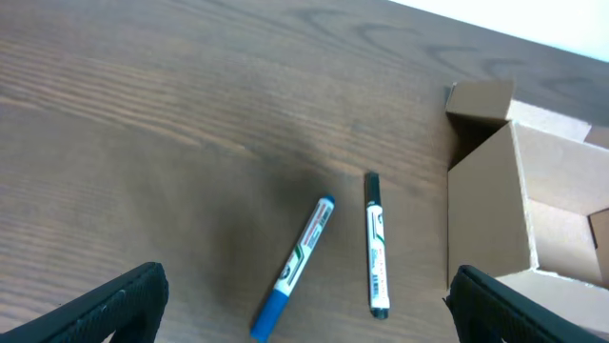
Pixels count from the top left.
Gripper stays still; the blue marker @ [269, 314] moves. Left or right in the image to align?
right
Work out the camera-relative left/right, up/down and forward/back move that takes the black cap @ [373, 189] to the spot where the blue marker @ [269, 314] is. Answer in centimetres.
left 9.8 / down 9.6 / back 7.2
